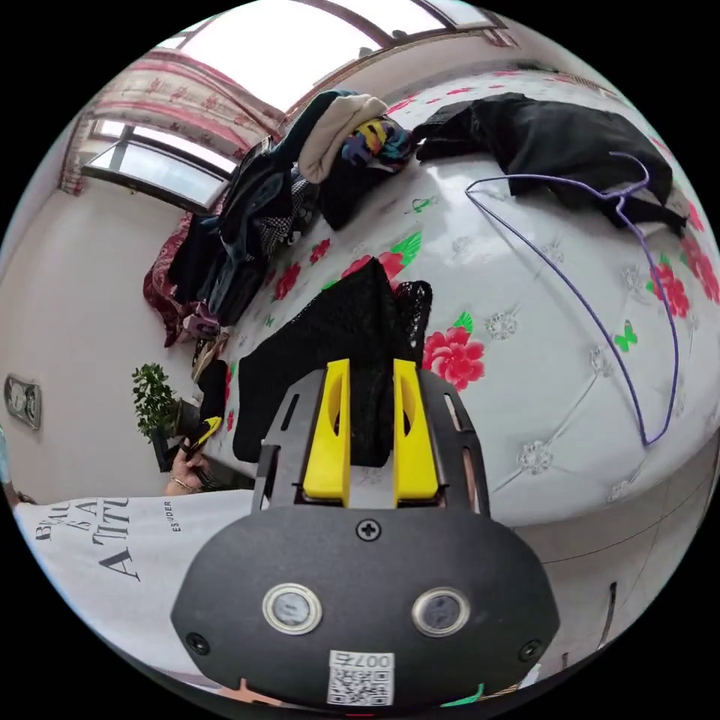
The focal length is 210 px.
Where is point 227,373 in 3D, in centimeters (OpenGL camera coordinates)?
(-53.6, -2.8, -76.9)

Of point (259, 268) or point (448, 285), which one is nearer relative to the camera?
point (448, 285)

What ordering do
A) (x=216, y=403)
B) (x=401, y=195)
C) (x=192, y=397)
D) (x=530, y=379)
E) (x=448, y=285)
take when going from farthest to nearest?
(x=192, y=397)
(x=216, y=403)
(x=401, y=195)
(x=448, y=285)
(x=530, y=379)

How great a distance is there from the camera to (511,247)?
198 mm

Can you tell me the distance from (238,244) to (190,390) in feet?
3.723

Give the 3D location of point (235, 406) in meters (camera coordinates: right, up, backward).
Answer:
(-0.418, -0.133, -0.638)

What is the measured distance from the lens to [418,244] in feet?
0.965

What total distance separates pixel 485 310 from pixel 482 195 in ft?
0.704

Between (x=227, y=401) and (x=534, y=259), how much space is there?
921 mm

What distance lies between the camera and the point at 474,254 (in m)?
0.230

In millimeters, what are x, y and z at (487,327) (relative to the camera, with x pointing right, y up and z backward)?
(143, 44, -206)

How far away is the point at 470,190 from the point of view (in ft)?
0.811

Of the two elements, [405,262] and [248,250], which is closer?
[405,262]

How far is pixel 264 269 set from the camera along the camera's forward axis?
2.432ft

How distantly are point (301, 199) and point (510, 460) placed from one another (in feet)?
2.633

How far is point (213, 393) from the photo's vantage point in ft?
2.356

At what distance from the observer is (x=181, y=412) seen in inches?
31.69

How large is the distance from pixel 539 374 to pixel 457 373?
0.088 m

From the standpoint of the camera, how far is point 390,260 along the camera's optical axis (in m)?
0.325

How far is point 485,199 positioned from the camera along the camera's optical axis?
0.228 metres

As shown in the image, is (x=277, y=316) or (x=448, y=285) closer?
(x=448, y=285)

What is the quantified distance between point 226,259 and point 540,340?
0.979 metres

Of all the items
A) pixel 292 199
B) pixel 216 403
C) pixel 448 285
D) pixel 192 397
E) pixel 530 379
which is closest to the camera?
pixel 530 379
